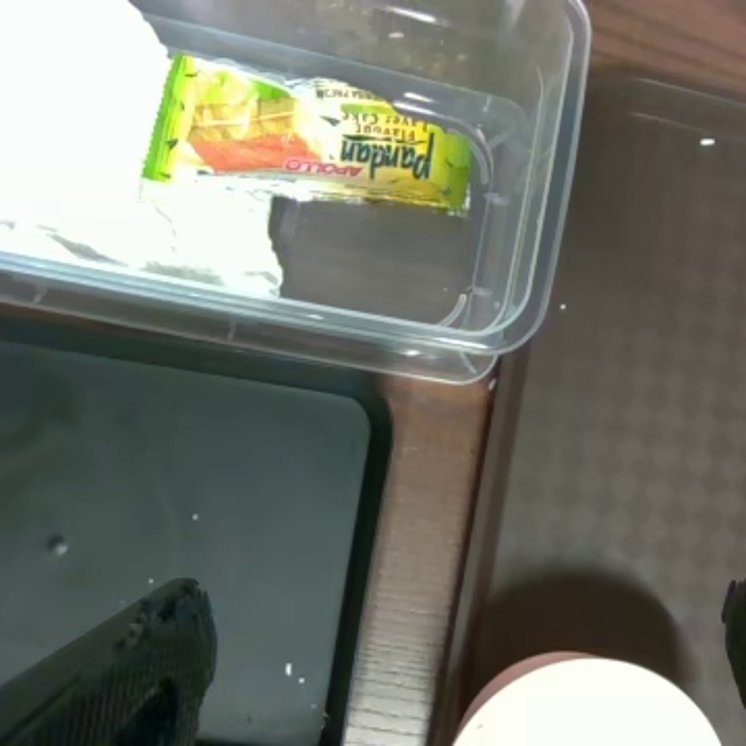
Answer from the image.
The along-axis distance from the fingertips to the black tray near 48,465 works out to 17.4 centimeters.
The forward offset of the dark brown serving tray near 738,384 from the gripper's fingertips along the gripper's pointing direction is 22.7 centimeters.
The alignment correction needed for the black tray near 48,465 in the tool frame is 18.2 centimeters left and 9.2 centimeters down.
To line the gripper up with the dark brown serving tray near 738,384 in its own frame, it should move 13.6 centimeters right and 7.8 centimeters down.
